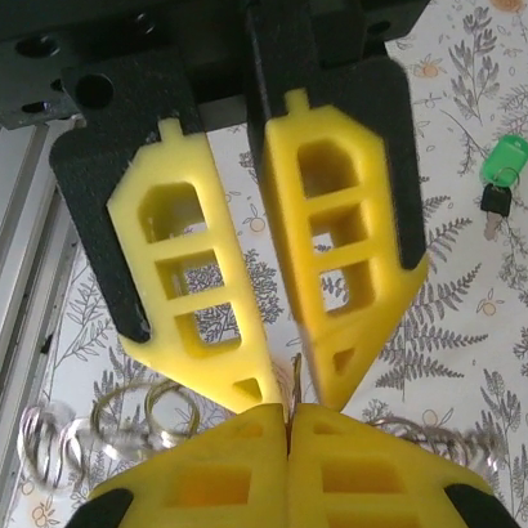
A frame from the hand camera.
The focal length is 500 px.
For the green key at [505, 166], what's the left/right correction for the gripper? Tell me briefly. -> It comes to 14.5 cm to the right.
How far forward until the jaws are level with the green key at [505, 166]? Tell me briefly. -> 23.9 cm along the approach axis.
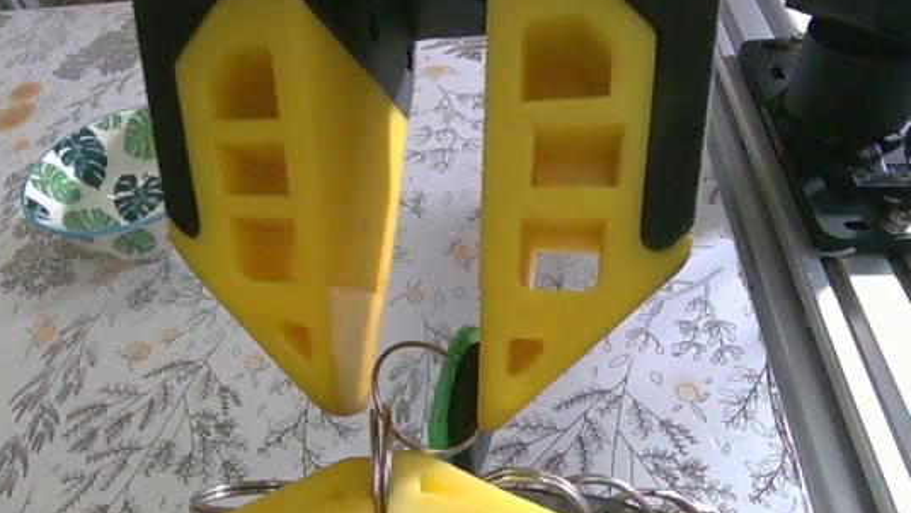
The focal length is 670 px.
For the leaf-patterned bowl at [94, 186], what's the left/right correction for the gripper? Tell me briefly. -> It comes to 17.9 cm to the left.
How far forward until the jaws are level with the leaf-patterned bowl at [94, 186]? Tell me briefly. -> 32.3 cm along the approach axis.
